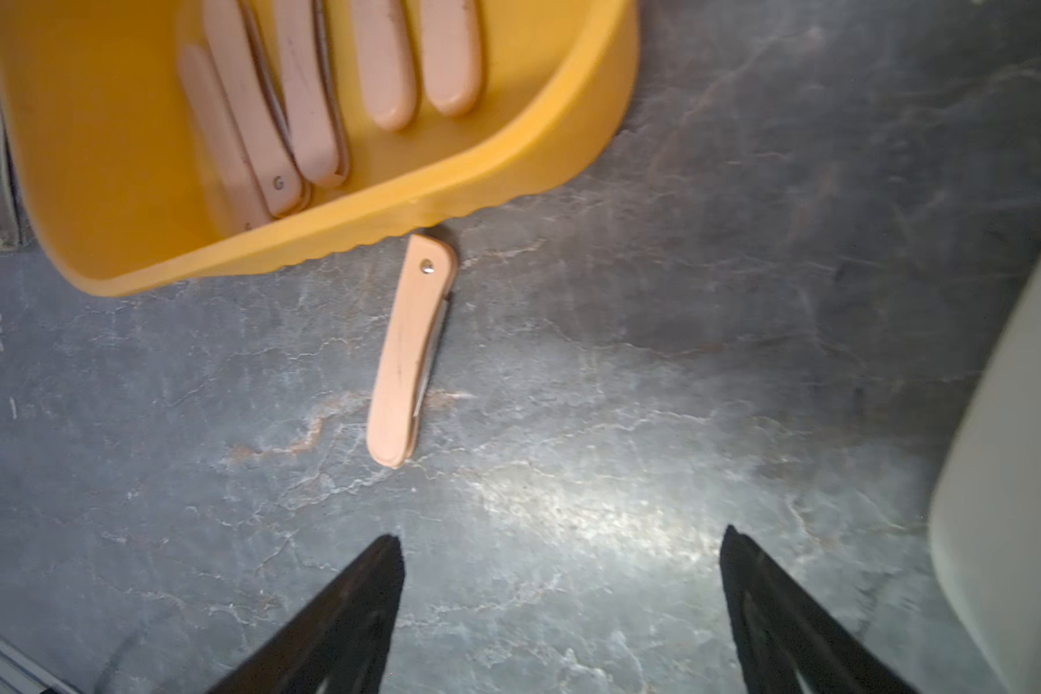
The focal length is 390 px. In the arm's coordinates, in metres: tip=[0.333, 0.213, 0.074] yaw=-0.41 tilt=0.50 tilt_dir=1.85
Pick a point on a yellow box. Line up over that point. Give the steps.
Yellow box: at (129, 235)
Spot straight below the gripper: (609, 465)
Gap right in the image ≈ -0.207 m
Gap up in the image ≈ 0.085 m
Image right, in the arm's axes = (cos(yaw), sin(yaw)) = (cos(-0.41), sin(-0.41)) = (0.917, -0.399)
Image up, in the arm's axes = (-sin(yaw), cos(yaw)) = (0.399, 0.917)
Move = gap right · image right + gap up · image up = -0.207 · (0.917, -0.399) + 0.085 · (0.399, 0.917) = (-0.156, 0.161) m
Target = tip + move = (0.333, 0.213) + (-0.156, 0.161) = (0.177, 0.374) m
Length of the move = √((-0.156)² + 0.161²) = 0.224 m
Lined up before the move (within 0.02 m)? 0.224 ≥ 0.02, so no
